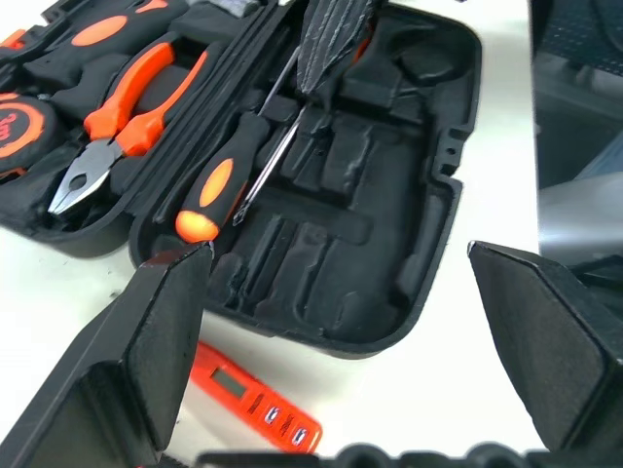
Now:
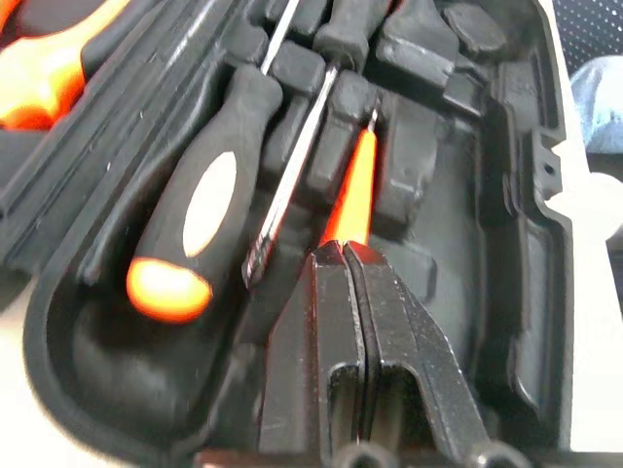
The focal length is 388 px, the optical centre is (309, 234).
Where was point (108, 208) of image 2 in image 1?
[168, 188]
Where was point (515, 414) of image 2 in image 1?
[403, 305]
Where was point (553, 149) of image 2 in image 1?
[463, 138]
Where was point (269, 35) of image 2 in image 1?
[267, 92]
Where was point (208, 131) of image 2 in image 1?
[221, 149]
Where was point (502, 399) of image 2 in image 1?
[398, 298]
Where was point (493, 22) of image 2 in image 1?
[441, 55]
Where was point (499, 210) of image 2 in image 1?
[421, 183]
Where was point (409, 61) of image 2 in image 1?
[363, 94]
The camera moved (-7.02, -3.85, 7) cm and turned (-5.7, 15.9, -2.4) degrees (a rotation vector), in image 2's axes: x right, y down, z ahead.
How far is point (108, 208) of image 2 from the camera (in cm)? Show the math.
Match in image 1: (168, 188)
Lens distortion: small
Corrected for the turn = (168, 188) rotated by (5.7, -15.9, 2.4) degrees = (27, 128)
Shift in x = 27 - 108 = -81 px
Pixels from centre = 27 - 309 = -282 px
Depth = (focal length × move right - pixels from centre × move ahead) / shift = (388 × (-7.02) - (-282) × 7) / (-81) = (-2723.76 - (-1974)) / (-81) = -749.76 / (-81) = 9.3 cm
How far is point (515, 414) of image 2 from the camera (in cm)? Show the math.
Match in image 1: (403, 305)
Lens distortion: small
Corrected for the turn = (403, 305) rotated by (5.7, -15.9, 2.4) degrees = (291, 266)
Shift in x = 291 - 515 = -224 px
Pixels from centre = 291 - 309 = -18 px
Depth = (focal length × move right - pixels from centre × move ahead) / shift = (388 × (-7.02) - (-18) × 7) / (-224) = (-2723.76 - (-126)) / (-224) = -2597.76 / (-224) = 11.6 cm
